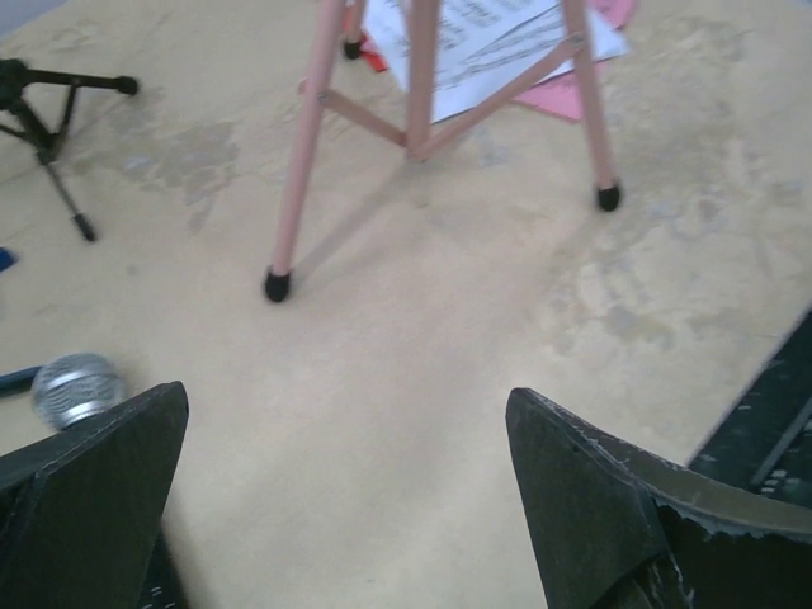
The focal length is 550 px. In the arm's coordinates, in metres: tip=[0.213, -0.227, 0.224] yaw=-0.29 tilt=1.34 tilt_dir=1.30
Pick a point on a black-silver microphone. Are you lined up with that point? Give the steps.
Black-silver microphone: at (78, 390)
Where the gripper would land if lowered straight down: (381, 514)
Error right in the image: about -0.180 m
Error up in the image: about 0.062 m
Image right, in the arm's axes = (cos(yaw), sin(yaw)) = (cos(-0.29), sin(-0.29)) = (0.958, -0.286)
Image up, in the arm's axes = (-sin(yaw), cos(yaw)) = (0.286, 0.958)
Move = error right * image right + error up * image up = -0.180 * (0.958, -0.286) + 0.062 * (0.286, 0.958) = (-0.155, 0.111) m
New position = tip + move = (0.213, -0.227) + (-0.155, 0.111) = (0.058, -0.116) m
Length of the move = sqrt((-0.155)^2 + 0.111^2) = 0.191 m
Lined up (within 0.02 m)? 0.191 >= 0.02, so no
